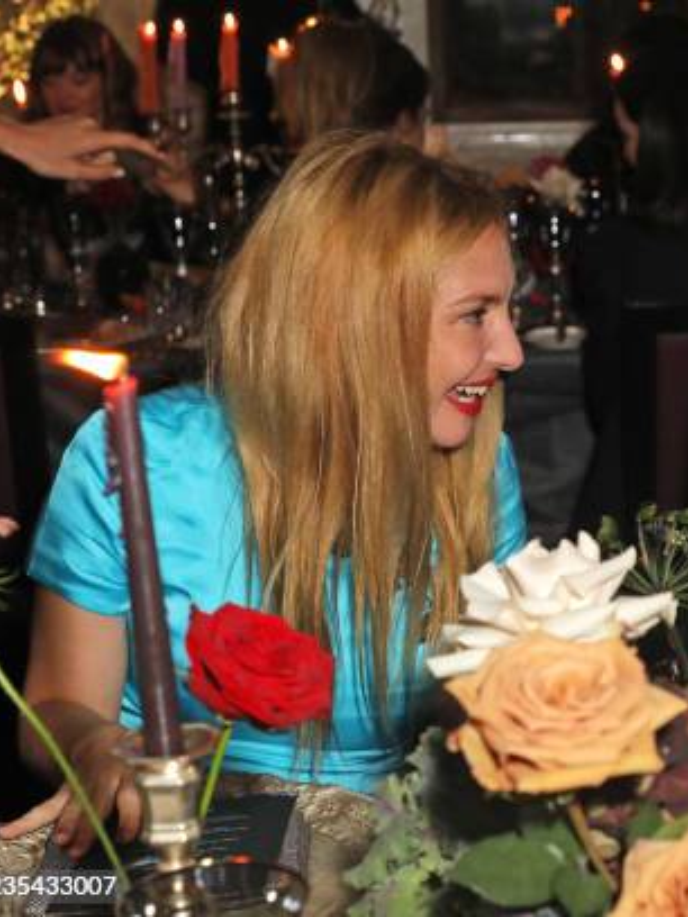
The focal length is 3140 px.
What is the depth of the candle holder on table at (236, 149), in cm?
533.7
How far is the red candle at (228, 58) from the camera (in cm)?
496.8
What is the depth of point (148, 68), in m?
5.115
